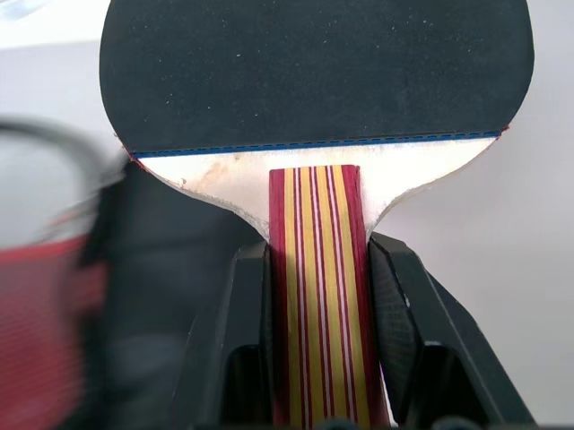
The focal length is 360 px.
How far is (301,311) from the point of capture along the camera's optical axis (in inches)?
3.15

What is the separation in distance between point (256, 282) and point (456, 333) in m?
0.037

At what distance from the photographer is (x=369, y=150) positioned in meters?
0.103

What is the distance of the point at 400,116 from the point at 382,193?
0.025 m

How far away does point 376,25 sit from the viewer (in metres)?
0.109

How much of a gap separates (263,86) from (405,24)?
4.8 centimetres

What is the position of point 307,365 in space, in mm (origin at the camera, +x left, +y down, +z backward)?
(-6, 33, -77)

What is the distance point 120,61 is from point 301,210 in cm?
7.6

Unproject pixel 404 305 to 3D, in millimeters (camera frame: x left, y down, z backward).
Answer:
(-23, 17, -66)

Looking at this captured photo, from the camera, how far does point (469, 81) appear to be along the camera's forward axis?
0.103 metres

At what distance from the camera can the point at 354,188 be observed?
0.095m

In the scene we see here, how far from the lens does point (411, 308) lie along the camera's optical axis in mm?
64

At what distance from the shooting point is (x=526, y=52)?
0.341 feet

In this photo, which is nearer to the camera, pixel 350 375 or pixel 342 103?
pixel 350 375

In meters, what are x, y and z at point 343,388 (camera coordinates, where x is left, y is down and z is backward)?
(-0.013, 0.037, -0.075)

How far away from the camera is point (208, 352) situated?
0.061 m

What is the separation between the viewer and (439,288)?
0.072 meters

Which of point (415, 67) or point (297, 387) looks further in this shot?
point (415, 67)

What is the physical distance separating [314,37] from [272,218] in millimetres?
60

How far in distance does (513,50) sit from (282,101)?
0.231 ft

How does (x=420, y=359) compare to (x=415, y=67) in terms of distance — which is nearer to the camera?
(x=420, y=359)
